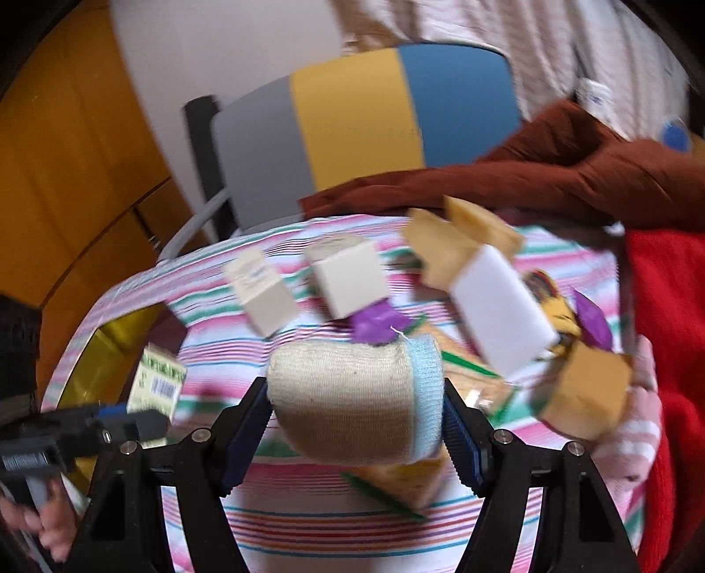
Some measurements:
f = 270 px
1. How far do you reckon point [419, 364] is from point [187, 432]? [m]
Roughly 0.243 m.
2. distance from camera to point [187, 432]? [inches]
That's 8.3 in.
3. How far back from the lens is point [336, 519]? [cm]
The camera is 13.9 cm from point [336, 519].
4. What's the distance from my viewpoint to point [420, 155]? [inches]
Depth: 30.2 in.
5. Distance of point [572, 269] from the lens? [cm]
Roughly 23.5 cm from the viewpoint.
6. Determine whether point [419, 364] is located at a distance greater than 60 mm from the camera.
yep
